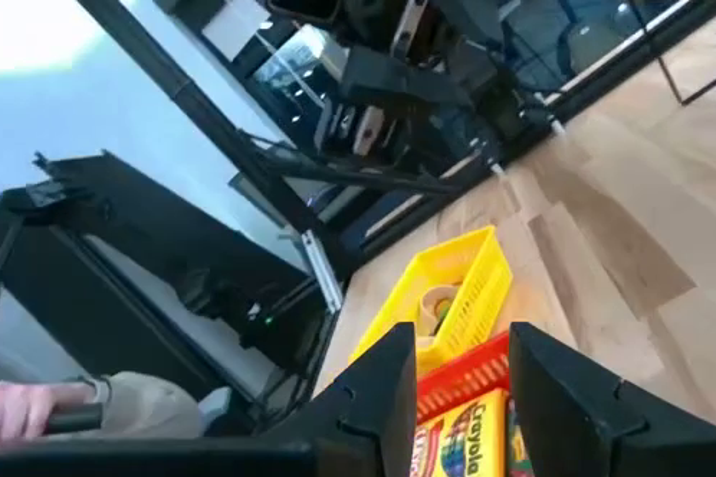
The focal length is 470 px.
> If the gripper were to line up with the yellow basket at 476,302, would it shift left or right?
right
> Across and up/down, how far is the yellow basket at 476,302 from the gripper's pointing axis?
right: 0.030 meters, down: 0.116 meters
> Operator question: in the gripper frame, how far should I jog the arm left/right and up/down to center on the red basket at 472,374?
right: 0.018 meters, down: 0.123 meters
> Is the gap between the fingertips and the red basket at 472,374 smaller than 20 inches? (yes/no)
yes
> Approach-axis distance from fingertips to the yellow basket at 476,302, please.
0.265 meters
